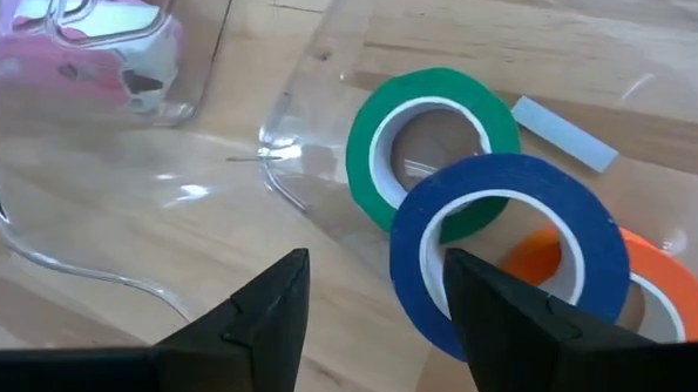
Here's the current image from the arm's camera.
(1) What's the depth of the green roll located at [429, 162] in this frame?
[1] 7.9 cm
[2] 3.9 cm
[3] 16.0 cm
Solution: [3]
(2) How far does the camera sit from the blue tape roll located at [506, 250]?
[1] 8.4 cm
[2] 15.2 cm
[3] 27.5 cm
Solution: [2]
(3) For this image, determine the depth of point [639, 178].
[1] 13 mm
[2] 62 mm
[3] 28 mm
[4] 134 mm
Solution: [4]
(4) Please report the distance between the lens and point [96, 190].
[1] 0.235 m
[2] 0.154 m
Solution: [1]
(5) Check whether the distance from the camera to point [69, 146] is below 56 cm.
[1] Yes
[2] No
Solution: [1]
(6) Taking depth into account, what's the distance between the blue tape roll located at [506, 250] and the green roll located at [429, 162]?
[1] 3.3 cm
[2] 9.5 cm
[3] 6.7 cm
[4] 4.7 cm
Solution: [4]
